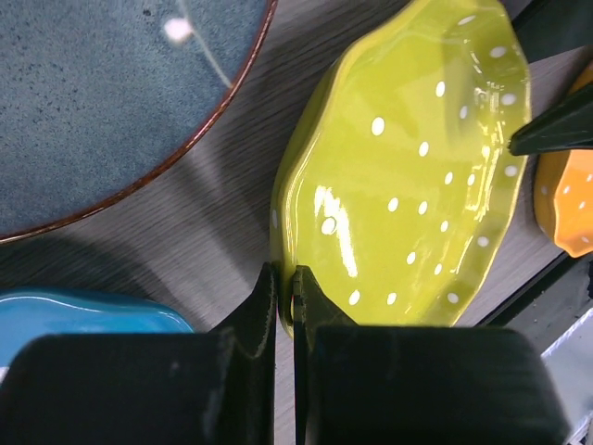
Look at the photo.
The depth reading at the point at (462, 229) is 9.4 in.
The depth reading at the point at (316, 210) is 6.6 in.
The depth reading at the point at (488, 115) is 8.4 in.
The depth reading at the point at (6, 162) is 4.4 in.
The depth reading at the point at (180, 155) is 4.9 in.
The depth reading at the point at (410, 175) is 7.7 in.
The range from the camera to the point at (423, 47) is 6.7 in.
